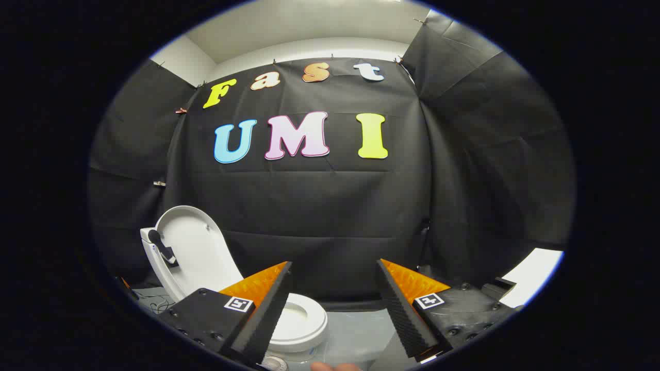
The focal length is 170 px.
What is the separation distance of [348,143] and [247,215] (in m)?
0.72

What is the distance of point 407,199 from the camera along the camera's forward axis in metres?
0.85

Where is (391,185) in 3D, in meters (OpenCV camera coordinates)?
(0.298, -0.039, 0.859)

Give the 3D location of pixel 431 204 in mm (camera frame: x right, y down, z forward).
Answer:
(552, 83, 854)

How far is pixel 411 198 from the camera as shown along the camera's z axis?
0.85m

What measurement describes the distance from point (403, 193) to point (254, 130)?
98.2 cm

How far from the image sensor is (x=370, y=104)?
0.92 meters

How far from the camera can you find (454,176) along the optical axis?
715 millimetres

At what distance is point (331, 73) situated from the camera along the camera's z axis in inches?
37.83

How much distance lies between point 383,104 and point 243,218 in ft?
3.83

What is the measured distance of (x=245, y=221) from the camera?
0.85 meters

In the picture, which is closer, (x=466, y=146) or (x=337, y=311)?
(x=466, y=146)

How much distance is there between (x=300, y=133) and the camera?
35.19 inches

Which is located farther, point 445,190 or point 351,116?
point 351,116

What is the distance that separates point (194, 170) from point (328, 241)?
42.51 inches

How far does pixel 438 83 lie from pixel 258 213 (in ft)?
4.55

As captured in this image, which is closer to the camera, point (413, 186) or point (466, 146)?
point (466, 146)

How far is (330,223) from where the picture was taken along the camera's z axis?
84.1cm

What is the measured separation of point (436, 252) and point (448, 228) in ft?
0.57

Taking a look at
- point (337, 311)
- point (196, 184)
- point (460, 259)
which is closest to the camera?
point (460, 259)

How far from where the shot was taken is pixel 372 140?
0.89 m

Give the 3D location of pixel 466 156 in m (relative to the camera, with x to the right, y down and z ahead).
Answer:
(0.636, -0.199, 0.617)

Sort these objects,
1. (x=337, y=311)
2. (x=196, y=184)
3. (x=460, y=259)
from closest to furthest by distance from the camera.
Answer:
1. (x=460, y=259)
2. (x=337, y=311)
3. (x=196, y=184)
